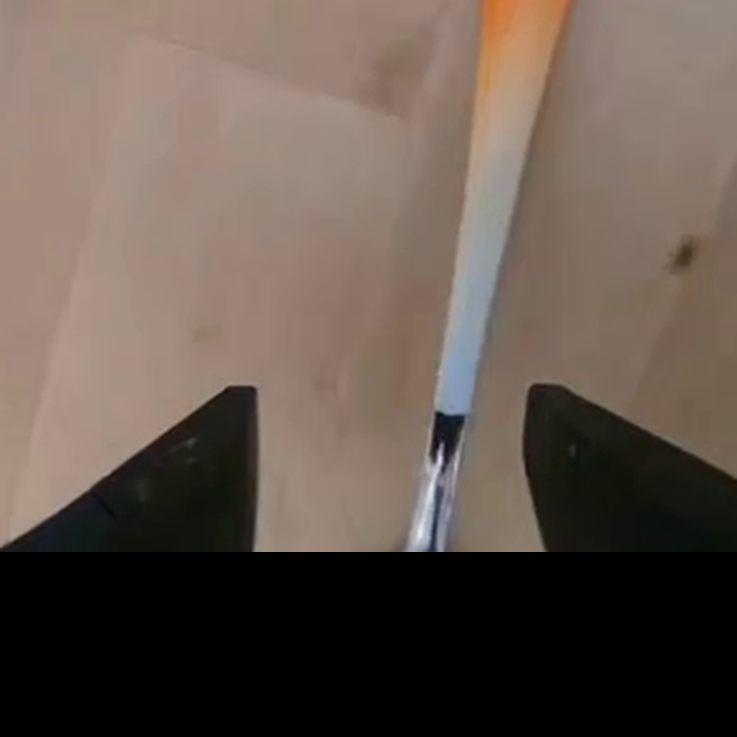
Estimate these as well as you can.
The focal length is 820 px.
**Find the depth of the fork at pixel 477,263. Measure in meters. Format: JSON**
{"result_m": 0.132}

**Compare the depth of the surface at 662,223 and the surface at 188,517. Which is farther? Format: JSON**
{"result": "surface at 662,223"}

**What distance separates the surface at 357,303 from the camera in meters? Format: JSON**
{"result_m": 0.137}

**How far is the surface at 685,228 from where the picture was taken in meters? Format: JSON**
{"result_m": 0.127}

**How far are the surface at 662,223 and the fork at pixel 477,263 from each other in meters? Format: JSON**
{"result_m": 0.028}

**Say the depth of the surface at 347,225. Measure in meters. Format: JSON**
{"result_m": 0.135}

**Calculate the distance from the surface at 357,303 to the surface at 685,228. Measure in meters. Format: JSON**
{"result_m": 0.052}

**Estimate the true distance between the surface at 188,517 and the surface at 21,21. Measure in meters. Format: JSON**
{"result_m": 0.106}

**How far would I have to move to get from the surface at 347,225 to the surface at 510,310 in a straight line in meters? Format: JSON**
{"result_m": 0.030}

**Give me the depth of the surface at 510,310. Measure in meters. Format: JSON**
{"result_m": 0.133}

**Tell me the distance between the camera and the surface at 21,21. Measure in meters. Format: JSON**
{"result_m": 0.140}

